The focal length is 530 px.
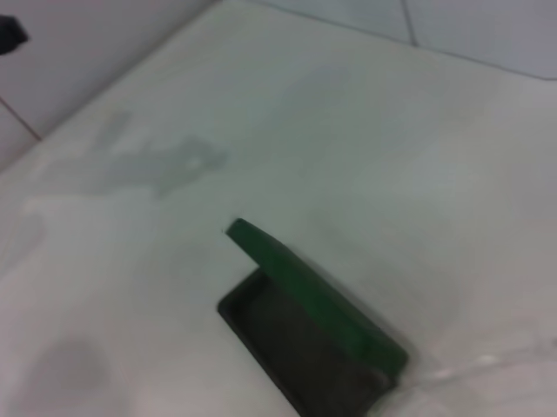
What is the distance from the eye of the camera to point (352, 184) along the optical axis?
492mm

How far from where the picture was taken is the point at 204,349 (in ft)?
1.43

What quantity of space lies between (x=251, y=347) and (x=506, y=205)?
0.23 metres

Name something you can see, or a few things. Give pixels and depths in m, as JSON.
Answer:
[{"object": "case", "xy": [305, 334], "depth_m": 0.406}]

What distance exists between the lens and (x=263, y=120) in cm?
60.2

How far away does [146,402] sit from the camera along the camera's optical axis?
42.4 centimetres

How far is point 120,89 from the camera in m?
0.80

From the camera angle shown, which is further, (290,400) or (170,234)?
(170,234)

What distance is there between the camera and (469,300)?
378mm

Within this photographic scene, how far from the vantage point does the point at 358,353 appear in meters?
0.30

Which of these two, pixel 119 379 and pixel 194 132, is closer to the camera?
pixel 119 379

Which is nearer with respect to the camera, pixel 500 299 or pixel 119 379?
pixel 500 299

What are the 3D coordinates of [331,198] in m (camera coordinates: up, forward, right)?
(0.011, 0.491, 0.044)

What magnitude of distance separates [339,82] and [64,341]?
15.31 inches

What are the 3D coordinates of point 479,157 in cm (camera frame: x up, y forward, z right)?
(4.5, 45.5, 16.7)

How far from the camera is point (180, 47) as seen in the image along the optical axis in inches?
31.68

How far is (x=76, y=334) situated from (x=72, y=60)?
1.420 ft

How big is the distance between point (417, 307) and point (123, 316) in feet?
0.89
